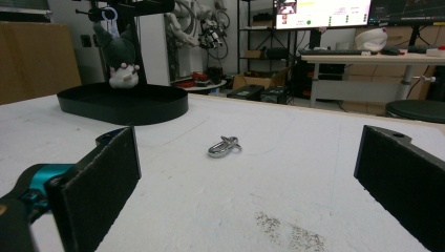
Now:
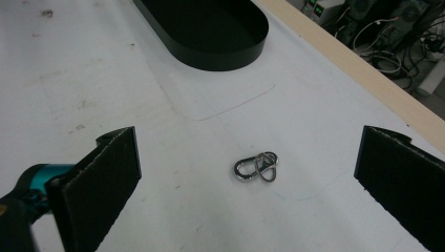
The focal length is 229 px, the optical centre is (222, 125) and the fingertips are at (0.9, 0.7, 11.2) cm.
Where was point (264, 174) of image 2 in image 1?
[232, 150]
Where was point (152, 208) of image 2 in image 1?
[155, 195]
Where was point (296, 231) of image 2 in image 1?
[277, 164]
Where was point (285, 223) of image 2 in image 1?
[267, 163]
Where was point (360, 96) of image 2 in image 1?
[265, 107]
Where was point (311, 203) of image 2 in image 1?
[275, 150]
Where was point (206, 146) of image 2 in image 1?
[178, 152]
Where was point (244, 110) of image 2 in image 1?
[195, 131]
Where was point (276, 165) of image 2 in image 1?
[237, 142]
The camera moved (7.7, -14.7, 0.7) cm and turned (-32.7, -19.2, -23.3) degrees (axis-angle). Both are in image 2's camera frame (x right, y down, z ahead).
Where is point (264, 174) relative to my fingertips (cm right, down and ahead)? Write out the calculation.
In image 1: (232, 150)
Lens distortion: small
Corrected for the turn = (232, 150) rotated by (32.7, 19.2, 23.3) degrees = (336, 31)
Disparity in y = 31 - 174 = -143 px
Pixels from centre = 31 - 125 = -94 px
Depth = (focal length * move down - pixels from centre * move ahead) / disparity = (229 * (-14.7) - (-94) * 0.7) / (-143) = (-3366.3 - (-65.8)) / (-143) = -3300.5 / (-143) = 23.1 cm
Right of the camera = (x - centre x) * depth / focal length = (264 - 222) * 23.1 / 229 = 4.2 cm
Down from the camera = (y - centre y) * depth / focal length = (174 - 125) * 23.1 / 229 = 4.9 cm
From the fingertips = (right, down, depth) - fingertips = (4.2, 4.9, 23.1) - (0.9, 0.7, 11.2) = (3.3, 4.2, 11.9) cm
If I closed now, would that point be between the fingertips? no
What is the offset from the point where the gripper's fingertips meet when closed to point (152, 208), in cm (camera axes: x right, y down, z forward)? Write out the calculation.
In image 1: (155, 195)
Lens distortion: small
Corrected for the turn = (155, 195) rotated by (32.7, 19.2, 23.3) degrees = (239, 47)
Disparity in y = 47 - 208 = -161 px
Pixels from centre = 47 - 125 = -78 px
Depth = (focal length * move down - pixels from centre * move ahead) / disparity = (229 * (-14.7) - (-78) * 0.7) / (-161) = (-3366.3 - (-54.6)) / (-161) = -3311.7 / (-161) = 20.6 cm
Right of the camera = (x - centre x) * depth / focal length = (152 - 222) * 20.6 / 229 = -6.3 cm
Down from the camera = (y - centre y) * depth / focal length = (208 - 125) * 20.6 / 229 = 7.5 cm
From the fingertips = (right, down, depth) - fingertips = (-6.3, 7.5, 20.6) - (0.9, 0.7, 11.2) = (-7.2, 6.8, 9.4) cm
If I closed now, would that point be between the fingertips? no
